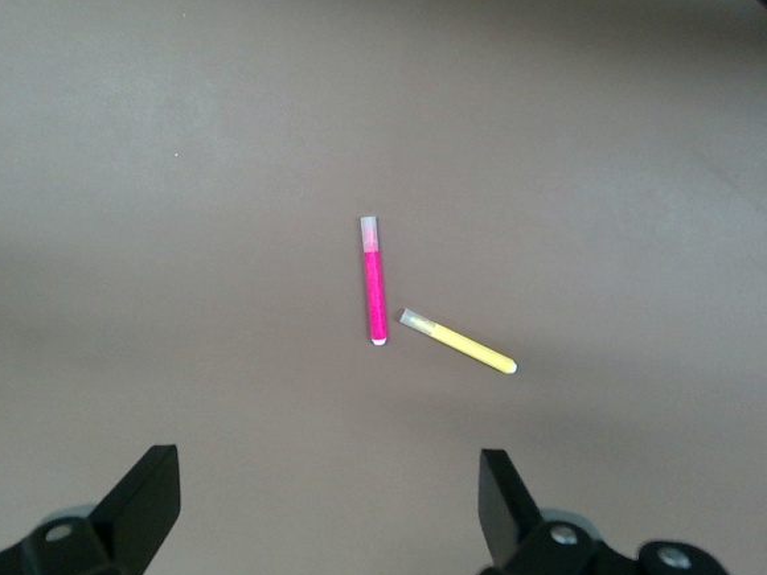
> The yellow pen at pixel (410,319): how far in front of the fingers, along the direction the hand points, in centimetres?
Approx. 37 cm.
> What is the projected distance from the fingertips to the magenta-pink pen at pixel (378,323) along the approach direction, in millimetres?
I'd say 365 mm.
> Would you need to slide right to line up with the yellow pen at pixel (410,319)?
Yes
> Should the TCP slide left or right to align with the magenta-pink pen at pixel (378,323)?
For the magenta-pink pen at pixel (378,323), it's right.
